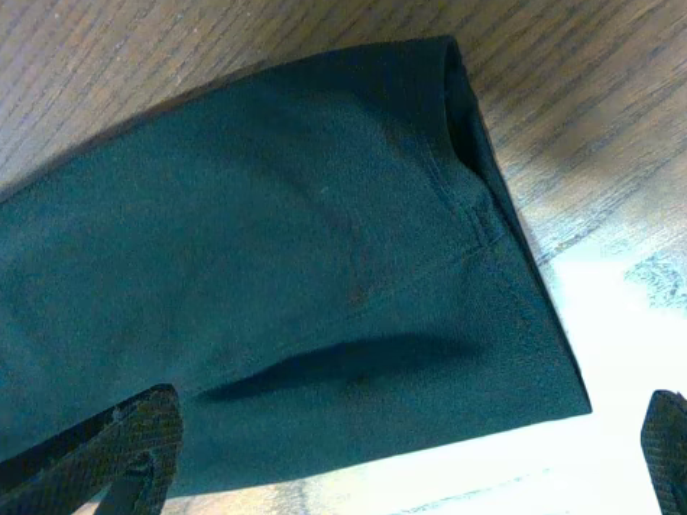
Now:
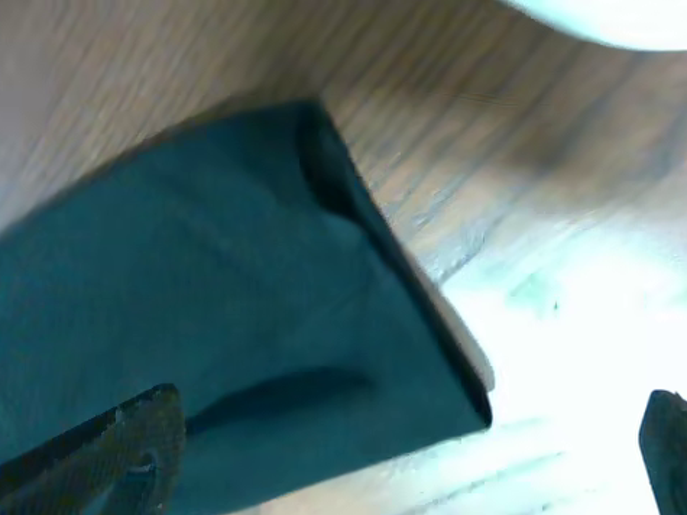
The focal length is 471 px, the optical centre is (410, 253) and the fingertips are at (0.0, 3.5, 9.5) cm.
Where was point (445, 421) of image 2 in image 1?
[544, 401]
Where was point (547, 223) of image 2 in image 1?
[682, 201]
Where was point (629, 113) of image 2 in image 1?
out of view
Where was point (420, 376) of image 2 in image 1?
[520, 352]
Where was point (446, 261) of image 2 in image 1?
[563, 232]
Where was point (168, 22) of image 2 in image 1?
out of view
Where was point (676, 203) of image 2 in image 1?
out of view
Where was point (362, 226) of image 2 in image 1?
[483, 182]
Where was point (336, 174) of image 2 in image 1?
[464, 122]
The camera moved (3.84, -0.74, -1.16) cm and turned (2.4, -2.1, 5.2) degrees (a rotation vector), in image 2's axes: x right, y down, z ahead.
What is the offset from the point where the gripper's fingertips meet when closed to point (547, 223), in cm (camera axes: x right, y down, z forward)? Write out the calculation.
Match in image 1: (682, 201)
Lens distortion: small
Without the rotation = (682, 201) rotated by (-2.4, 2.1, -5.2) degrees = (699, 194)
Disparity in x = 699 - 547 = 152 px
Pixels from centre = 699 - 410 = 289 px
Depth = (focal length · move right - pixels from centre · move ahead) / disparity = (471 · 3.84 - 289 · (-1.16)) / 152 = (1808.64 - (-335.24)) / 152 = 2143.88 / 152 = 14.1 cm
Right of the camera = (x - centre x) · depth / focal length = (547 - 410) · 14.1 / 471 = 4.1 cm
Down from the camera = (y - centre y) · depth / focal length = (223 - 253) · 14.1 / 471 = -0.9 cm
Offset = (right, down, depth) - fingertips = (4.1, -0.9, 14.1) - (0.0, 3.5, 9.5) = (4.1, -4.4, 4.6) cm
Is that point where the fingertips would close? no
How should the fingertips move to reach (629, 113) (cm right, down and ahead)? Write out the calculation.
Match in image 1: out of view, so can't triangulate
Depth ≈ 12.4 cm
Right of the camera = (x - centre x) · depth / focal length = (629 - 410) · 12.4 / 471 = 5.8 cm
Down from the camera = (y - centre y) · depth / focal length = (113 - 253) · 12.4 / 471 = -3.7 cm
Offset = (right, down, depth) - fingertips = (5.8, -3.7, 12.4) - (0.0, 3.5, 9.5) = (5.8, -7.2, 2.9) cm
Is that point where the fingertips would close? no
